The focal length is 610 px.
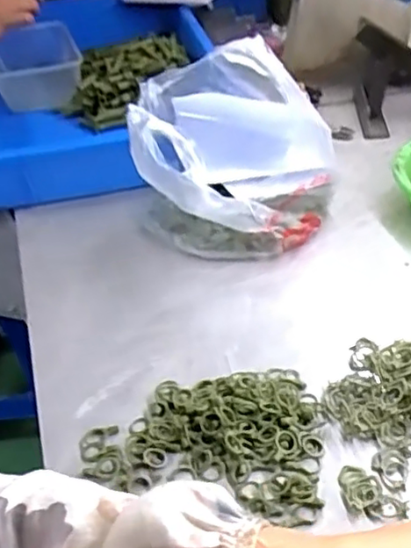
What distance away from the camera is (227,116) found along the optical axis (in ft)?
2.440

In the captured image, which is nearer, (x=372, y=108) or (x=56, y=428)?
(x=56, y=428)

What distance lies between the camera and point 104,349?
633 millimetres

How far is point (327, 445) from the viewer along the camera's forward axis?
49.1 centimetres

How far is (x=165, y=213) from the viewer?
2.491ft

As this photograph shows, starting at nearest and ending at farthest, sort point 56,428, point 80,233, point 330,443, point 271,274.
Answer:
point 330,443, point 56,428, point 271,274, point 80,233

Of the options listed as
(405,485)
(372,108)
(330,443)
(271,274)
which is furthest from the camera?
(372,108)

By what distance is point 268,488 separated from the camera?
0.462 metres

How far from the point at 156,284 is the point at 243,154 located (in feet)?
0.672

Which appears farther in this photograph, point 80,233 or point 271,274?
point 80,233

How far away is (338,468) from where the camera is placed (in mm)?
472

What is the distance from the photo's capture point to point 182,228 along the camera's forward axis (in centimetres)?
75.5

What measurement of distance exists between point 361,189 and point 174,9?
1.913 ft

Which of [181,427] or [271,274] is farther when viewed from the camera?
[271,274]

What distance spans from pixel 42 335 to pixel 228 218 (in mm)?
227

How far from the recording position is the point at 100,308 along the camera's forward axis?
0.695 metres

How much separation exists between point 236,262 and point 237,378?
0.198 metres

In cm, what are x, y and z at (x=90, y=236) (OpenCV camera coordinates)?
(-13.3, -3.6, 79.8)

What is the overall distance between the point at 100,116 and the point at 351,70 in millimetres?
400

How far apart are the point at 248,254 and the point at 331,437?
0.277 metres

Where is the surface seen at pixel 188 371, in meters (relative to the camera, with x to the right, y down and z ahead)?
(-0.016, 0.096, 0.593)

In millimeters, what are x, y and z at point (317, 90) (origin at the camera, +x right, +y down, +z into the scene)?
(185, -279, 1042)

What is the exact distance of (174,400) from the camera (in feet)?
1.797
